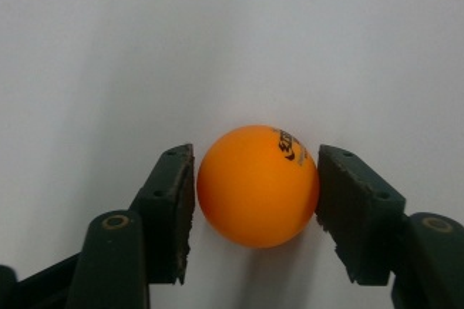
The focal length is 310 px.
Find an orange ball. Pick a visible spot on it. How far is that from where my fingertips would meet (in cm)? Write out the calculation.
Where the fingertips would meet: at (255, 170), depth ≈ 11.4 cm
Orange ball: at (256, 174), depth ≈ 8.0 cm
Forward = object depth − fingertip depth = 8.0 − 11.4 = -3.4 cm
Right of the fingertips ≈ -0.2 cm
Down from the fingertips ≈ -0.1 cm
Total distance = √(forward² + right² + down²) = √((-3.4)² + (-0.2)² + (-0.1)²) = 3.4 cm
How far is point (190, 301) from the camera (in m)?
0.130
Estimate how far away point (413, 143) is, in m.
0.126
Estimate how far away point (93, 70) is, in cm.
15.0
